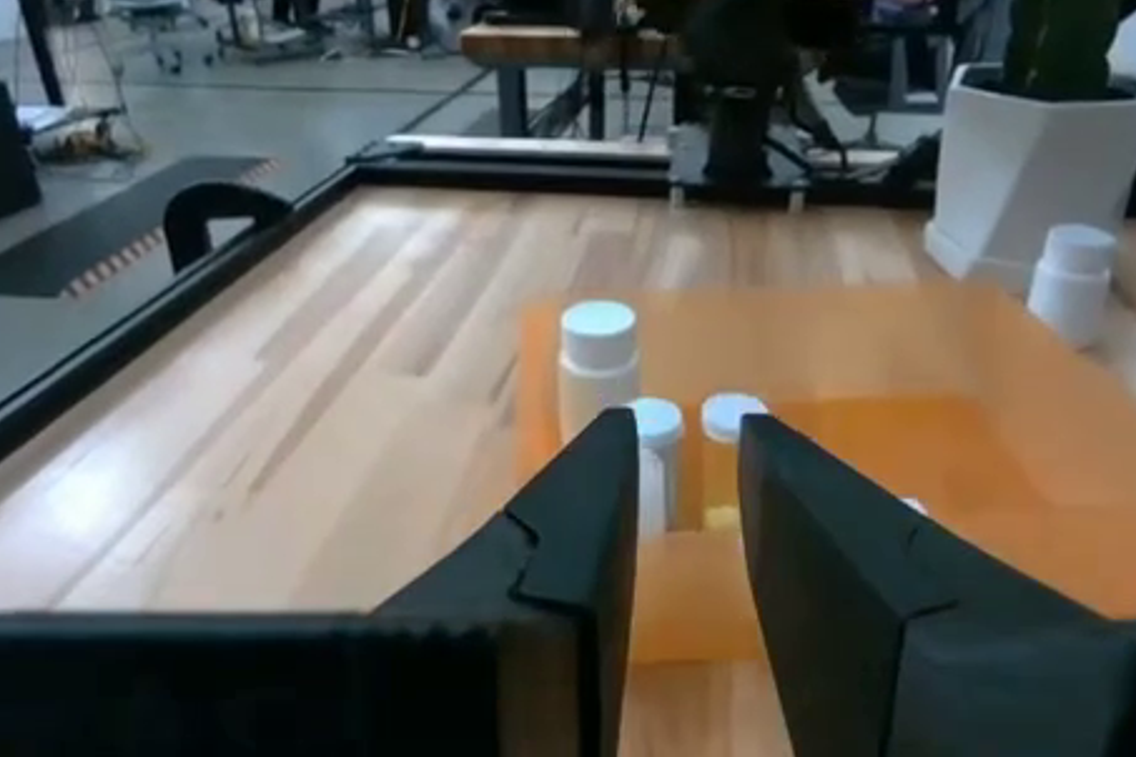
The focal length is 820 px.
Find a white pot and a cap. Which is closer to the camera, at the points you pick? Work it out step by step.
White pot: pixel (1036, 156), depth ≈ 51.8 cm
Cap: pixel (598, 322), depth ≈ 38.2 cm
Comparison: 38.2 < 51.8
Answer: cap
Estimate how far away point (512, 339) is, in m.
0.518
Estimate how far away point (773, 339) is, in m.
0.444
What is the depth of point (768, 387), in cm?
45.5
